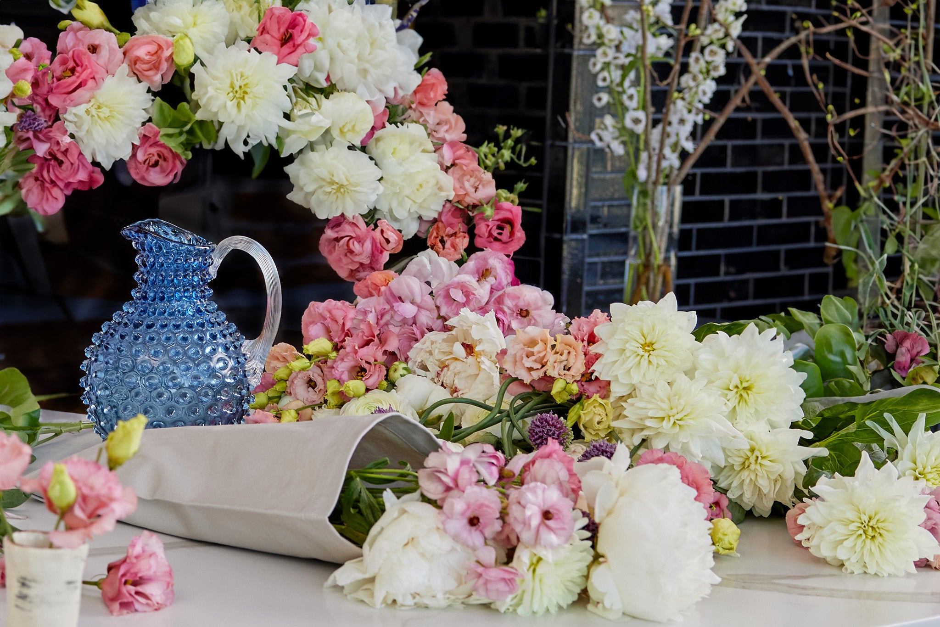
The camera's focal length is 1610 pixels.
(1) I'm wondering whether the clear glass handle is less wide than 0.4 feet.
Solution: Yes
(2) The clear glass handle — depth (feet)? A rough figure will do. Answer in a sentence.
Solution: The camera is 6 feet from the clear glass handle.
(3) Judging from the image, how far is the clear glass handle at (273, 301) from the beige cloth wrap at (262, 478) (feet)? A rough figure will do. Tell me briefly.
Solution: Close to 1 foot.
